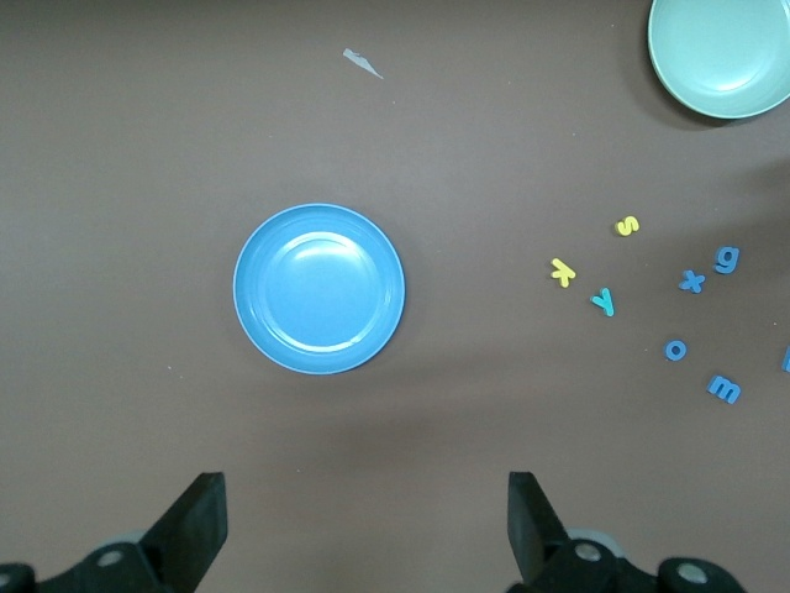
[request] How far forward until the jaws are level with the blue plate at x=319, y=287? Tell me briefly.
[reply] Around 40.8 cm forward.
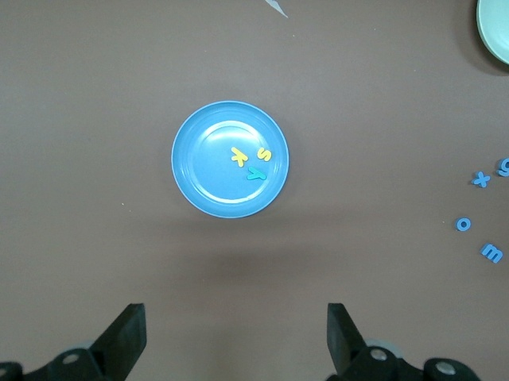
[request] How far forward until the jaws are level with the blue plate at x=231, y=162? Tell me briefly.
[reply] Around 38.0 cm forward.
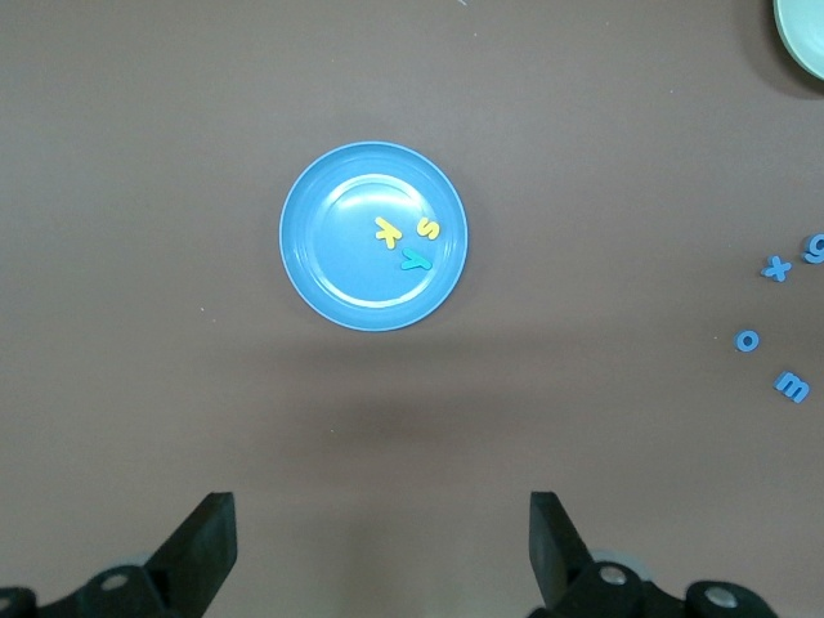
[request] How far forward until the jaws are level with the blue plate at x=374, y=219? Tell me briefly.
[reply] Around 38.5 cm forward.
